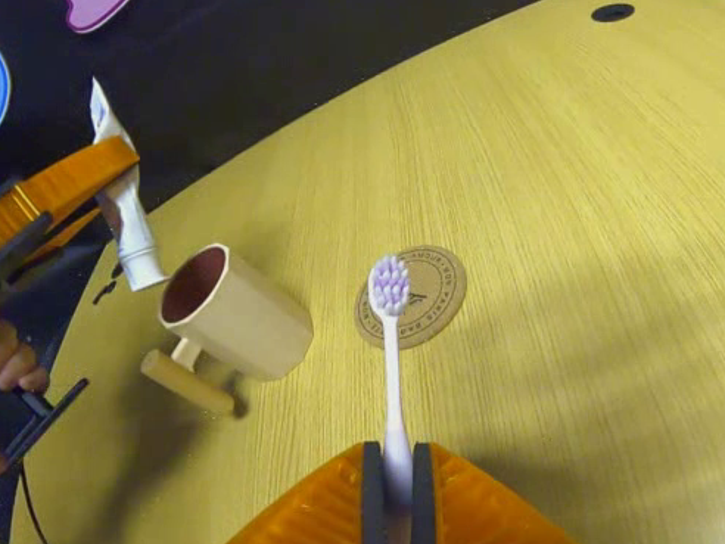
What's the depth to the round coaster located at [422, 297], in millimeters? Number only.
312
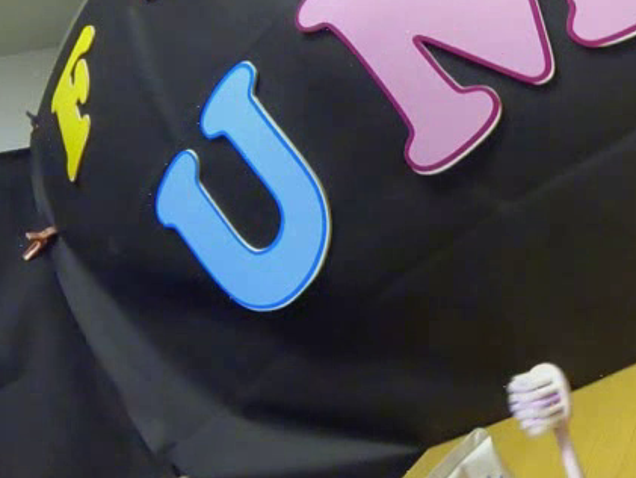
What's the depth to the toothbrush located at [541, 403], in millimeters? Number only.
130
